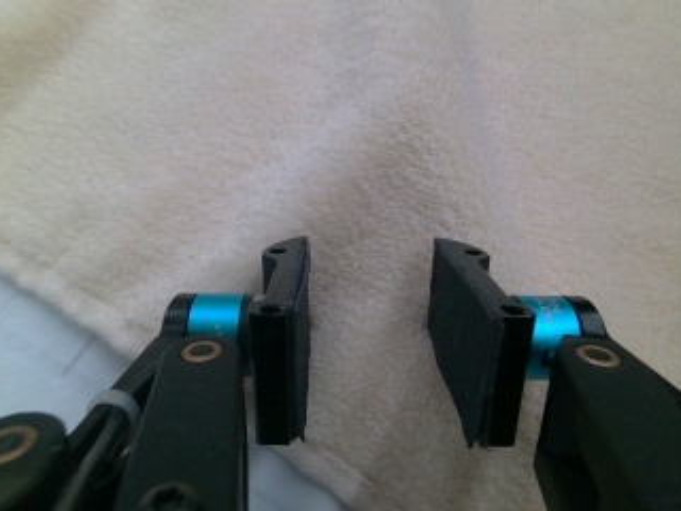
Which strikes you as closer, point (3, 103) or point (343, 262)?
point (343, 262)

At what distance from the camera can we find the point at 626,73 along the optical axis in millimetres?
166

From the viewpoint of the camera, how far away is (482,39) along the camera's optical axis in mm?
165

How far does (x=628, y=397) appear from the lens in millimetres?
62

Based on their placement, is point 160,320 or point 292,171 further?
point 292,171

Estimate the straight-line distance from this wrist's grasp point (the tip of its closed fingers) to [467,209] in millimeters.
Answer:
32

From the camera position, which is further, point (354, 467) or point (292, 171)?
point (292, 171)

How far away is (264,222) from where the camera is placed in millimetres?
103

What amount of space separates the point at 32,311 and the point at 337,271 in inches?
2.84

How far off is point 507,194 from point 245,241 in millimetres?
71

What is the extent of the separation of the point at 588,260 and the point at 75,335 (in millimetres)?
123

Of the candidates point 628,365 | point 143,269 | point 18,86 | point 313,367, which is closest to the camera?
point 628,365

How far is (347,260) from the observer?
0.10m

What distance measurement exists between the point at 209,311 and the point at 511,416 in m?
0.05

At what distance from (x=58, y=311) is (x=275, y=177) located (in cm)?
6.3

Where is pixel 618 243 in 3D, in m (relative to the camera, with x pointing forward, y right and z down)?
(0.119, 0.071, -0.003)

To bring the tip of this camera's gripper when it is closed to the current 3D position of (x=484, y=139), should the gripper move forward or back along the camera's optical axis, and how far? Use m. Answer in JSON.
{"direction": "forward", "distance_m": 0.022}

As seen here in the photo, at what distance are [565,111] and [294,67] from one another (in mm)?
89

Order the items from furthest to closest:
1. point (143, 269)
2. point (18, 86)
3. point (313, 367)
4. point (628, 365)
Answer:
point (18, 86) > point (143, 269) > point (313, 367) > point (628, 365)

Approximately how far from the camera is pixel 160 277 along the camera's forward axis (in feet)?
0.36

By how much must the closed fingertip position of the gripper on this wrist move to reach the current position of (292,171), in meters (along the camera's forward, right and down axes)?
(0.014, -0.019, -0.031)

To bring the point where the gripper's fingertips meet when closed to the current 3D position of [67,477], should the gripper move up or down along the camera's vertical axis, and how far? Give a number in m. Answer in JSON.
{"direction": "down", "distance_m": 0.019}

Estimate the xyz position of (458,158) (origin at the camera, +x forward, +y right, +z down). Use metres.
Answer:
(0.124, 0.031, -0.026)

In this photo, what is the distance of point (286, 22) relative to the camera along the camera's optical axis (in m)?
0.16

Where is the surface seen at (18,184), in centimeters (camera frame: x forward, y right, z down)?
(12.1, -8.7, -1.9)

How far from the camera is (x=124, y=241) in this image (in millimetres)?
116

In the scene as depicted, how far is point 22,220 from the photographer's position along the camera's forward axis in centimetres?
11.6
